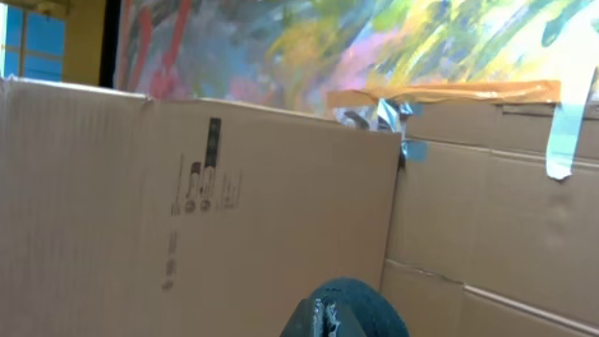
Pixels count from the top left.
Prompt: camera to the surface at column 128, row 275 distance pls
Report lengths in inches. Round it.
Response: It's 19 inches away.

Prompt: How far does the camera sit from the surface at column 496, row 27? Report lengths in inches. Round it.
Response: Roughly 34 inches.

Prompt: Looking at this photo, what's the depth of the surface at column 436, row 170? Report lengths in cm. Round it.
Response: The camera is 93 centimeters from the surface at column 436, row 170.

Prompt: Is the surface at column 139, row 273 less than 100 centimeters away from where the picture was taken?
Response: yes

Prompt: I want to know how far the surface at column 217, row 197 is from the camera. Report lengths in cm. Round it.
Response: Looks like 56 centimeters.

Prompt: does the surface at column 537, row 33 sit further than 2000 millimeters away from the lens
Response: no

